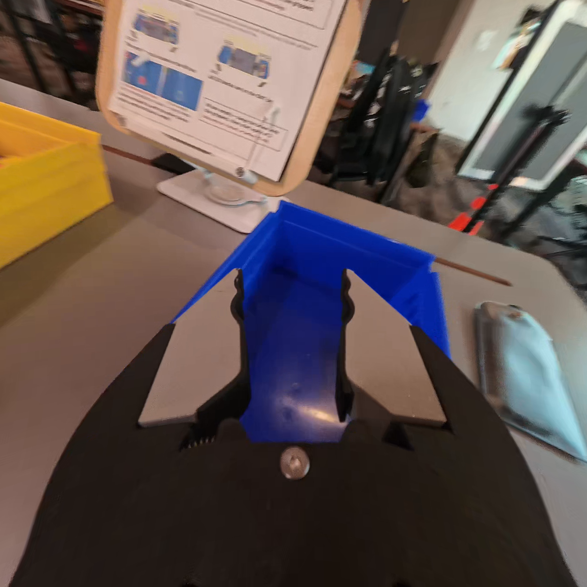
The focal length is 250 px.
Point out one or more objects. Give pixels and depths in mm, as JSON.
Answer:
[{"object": "open blue box", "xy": [349, 251], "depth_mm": 341}]

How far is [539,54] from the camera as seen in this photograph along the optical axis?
485 millimetres

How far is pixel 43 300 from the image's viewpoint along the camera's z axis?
278 mm

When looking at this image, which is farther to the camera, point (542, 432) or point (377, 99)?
point (377, 99)

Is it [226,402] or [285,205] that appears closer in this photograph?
[226,402]

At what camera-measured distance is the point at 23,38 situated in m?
0.74

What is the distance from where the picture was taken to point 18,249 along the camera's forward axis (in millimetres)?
303

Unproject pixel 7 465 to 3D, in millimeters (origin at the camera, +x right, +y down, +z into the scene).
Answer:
(-217, 130, 187)

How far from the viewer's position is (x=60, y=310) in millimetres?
275

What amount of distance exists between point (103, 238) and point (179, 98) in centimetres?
22.2

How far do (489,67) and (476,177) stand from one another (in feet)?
21.20

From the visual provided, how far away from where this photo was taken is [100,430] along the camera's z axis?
0.192 feet

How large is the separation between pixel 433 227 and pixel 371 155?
1076 mm

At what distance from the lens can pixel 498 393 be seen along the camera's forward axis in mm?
306

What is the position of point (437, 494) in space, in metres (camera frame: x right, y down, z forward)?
(0.027, 0.037, 0.045)

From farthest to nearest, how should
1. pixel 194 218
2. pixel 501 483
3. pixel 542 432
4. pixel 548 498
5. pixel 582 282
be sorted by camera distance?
pixel 582 282 > pixel 194 218 > pixel 542 432 > pixel 548 498 > pixel 501 483

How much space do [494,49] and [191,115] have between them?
701.7 cm

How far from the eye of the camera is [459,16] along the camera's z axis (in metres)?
4.55
